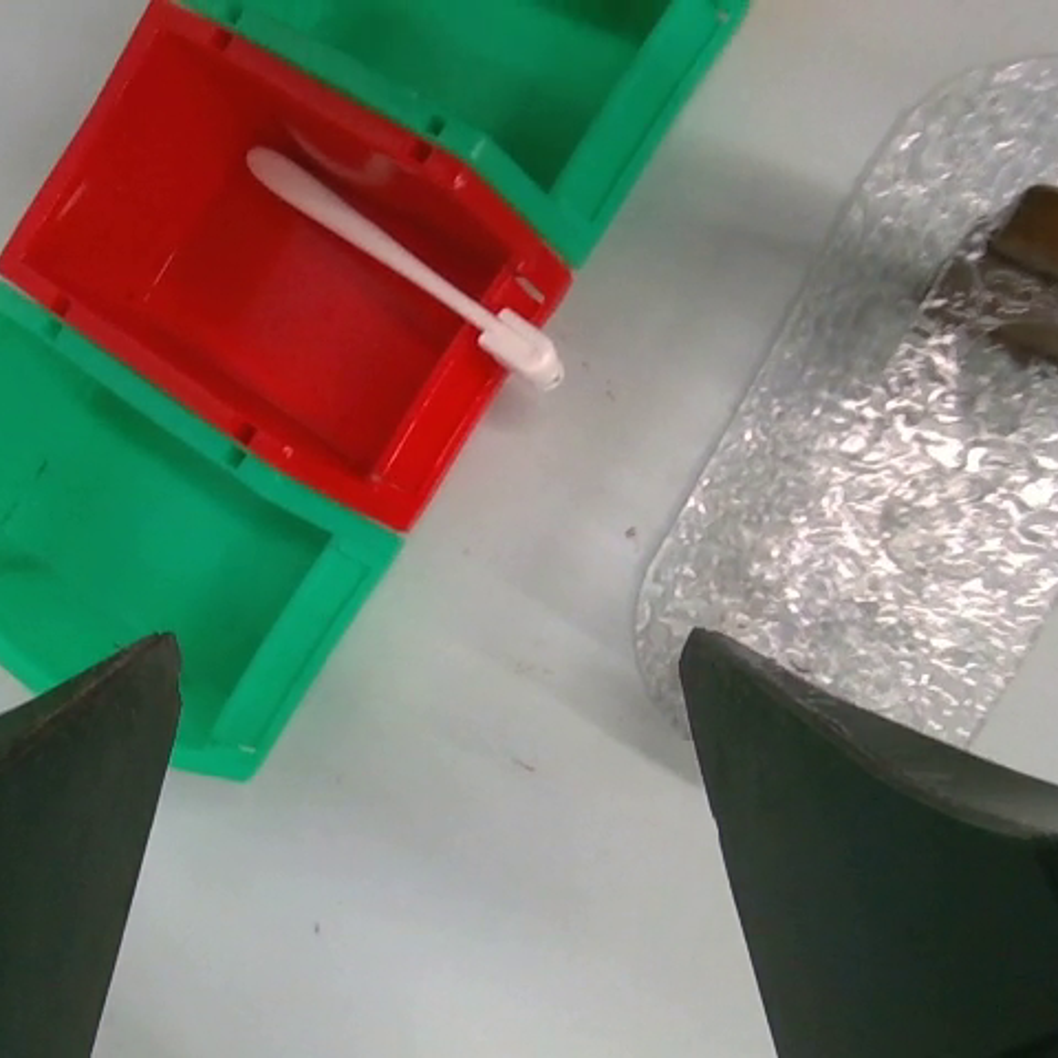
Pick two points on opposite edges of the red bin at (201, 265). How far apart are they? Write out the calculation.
Real size ≈ 18.3 cm
Edges: (74, 139), (495, 390)
Apparent size = sqrt((495 - 74)^2 + (390 - 139)^2) = 490 px
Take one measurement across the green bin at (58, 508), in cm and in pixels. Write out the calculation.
Real size ≈ 11.6 cm
Edges: (26, 680), (194, 418)
Apparent size = sqrt((194 - 26)^2 + (680 - 418)^2) = 311 px
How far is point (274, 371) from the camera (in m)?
0.379
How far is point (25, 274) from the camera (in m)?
0.320
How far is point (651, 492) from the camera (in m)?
0.347
